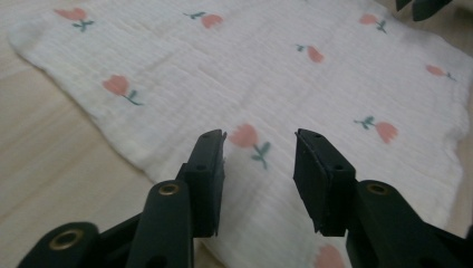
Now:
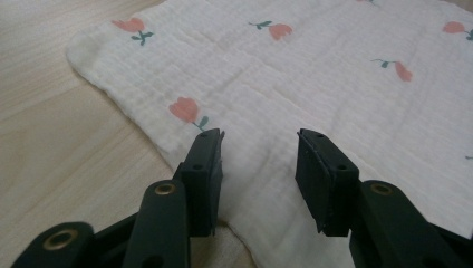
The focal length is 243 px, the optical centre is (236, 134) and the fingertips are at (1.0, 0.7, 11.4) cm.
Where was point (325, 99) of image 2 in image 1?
[242, 77]
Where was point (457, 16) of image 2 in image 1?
[373, 9]
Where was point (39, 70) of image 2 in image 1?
out of view
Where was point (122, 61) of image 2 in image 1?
[62, 45]
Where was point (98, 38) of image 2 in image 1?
[40, 24]
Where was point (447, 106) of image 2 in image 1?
[349, 82]
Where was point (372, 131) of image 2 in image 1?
[279, 101]
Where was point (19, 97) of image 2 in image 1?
out of view
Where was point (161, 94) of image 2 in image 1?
[96, 72]
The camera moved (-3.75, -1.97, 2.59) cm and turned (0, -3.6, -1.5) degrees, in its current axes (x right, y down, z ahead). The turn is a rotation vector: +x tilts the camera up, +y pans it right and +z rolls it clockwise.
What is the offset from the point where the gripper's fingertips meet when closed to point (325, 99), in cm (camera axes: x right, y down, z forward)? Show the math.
Match in image 1: (242, 77)
Lens distortion: small
Corrected for the turn = (242, 77) rotated by (0, 3.6, 1.5) degrees = (259, 77)
Shift in x = 259 − 325 = -66 px
Pixels from centre = 259 − 236 = 23 px
Depth = (focal length × move right − pixels from centre × move ahead) ÷ shift = (243 × (-3.75) − 23 × 2.59) ÷ (-66) = (-911.25 − 59.57) ÷ (-66) = -970.82 ÷ (-66) = 14.7 cm
Right of the camera = (x − centre x) × depth ÷ focal length = (325 − 236) × 14.7 ÷ 243 = 5.4 cm
Down from the camera = (y − centre y) × depth ÷ focal length = (99 − 134) × 14.7 ÷ 243 = -2.1 cm
From the fingertips = (right, down, depth) − fingertips = (5.4, -2.1, 14.7) − (1.0, 0.7, 11.4) = (4.4, -2.8, 3.3) cm
Would closing now pinch that exact spot? no
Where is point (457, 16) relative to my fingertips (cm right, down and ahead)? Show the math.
Match in image 1: (373, 9)
Lens distortion: small
Corrected for the turn = (373, 9) rotated by (0, 3.6, 1.5) degrees = (397, 8)
Shift in x = 397 − 457 = -60 px
Pixels from centre = 397 − 236 = 161 px
Depth = (focal length × move right − pixels from centre × move ahead) ÷ shift = (243 × (-3.75) − 161 × 2.59) ÷ (-60) = (-911.25 − 416.99) ÷ (-60) = -1328.24 ÷ (-60) = 22.1 cm
Right of the camera ≈ 20.2 cm
Down from the camera ≈ -10.9 cm
From the fingertips = (right, down, depth) − fingertips = (20.2, -10.9, 22.1) − (1.0, 0.7, 11.4) = (19.2, -11.6, 10.7) cm
Would closing now pinch that exact spot? no
